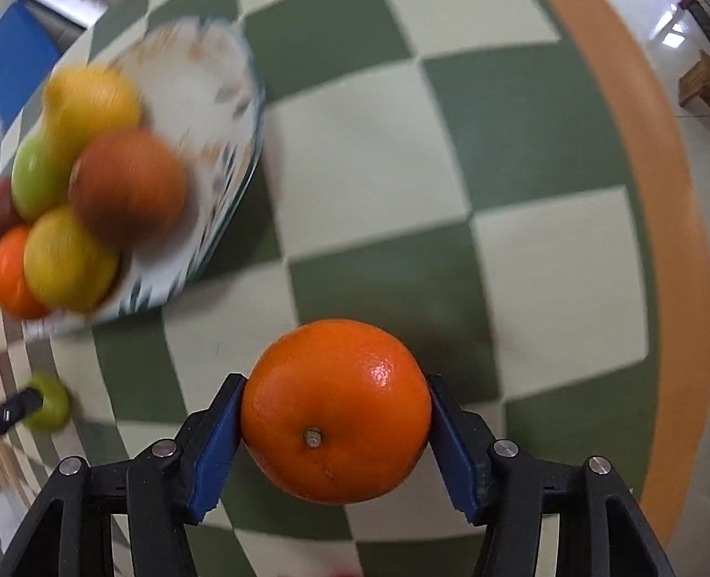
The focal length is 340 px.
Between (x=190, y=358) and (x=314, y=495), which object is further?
(x=190, y=358)

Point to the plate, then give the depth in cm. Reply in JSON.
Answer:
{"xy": [203, 83], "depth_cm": 13.5}

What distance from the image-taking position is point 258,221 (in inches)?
5.66

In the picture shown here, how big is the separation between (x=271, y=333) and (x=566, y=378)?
0.129 m

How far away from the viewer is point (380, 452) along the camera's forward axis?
0.267ft

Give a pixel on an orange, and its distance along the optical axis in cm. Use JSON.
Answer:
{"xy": [336, 409], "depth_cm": 8.2}

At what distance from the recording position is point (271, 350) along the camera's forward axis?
0.320 ft

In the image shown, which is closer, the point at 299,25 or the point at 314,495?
the point at 314,495

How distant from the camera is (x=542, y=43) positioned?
0.358 feet

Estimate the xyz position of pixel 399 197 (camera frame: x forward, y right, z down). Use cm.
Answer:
(13.0, 1.8, -3.6)

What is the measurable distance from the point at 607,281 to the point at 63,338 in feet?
1.106

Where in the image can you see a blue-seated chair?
[11,61]

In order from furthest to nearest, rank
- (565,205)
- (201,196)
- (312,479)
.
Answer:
(201,196)
(565,205)
(312,479)

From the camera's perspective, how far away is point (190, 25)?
4.67 inches

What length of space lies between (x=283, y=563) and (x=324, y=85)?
26.4 centimetres

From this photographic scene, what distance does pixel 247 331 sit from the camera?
149 mm

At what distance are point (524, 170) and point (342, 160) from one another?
0.245ft

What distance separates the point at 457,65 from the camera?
120 millimetres

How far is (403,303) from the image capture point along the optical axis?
0.435 ft

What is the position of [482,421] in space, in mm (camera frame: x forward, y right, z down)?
(84, 36, 36)
